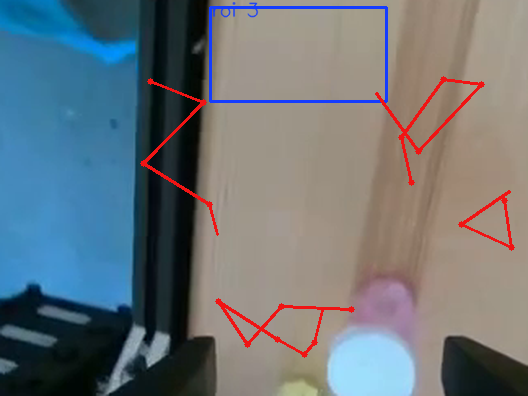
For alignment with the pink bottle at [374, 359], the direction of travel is right.
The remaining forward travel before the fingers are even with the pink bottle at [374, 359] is 3.5 cm.
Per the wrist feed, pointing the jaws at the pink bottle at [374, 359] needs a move down.
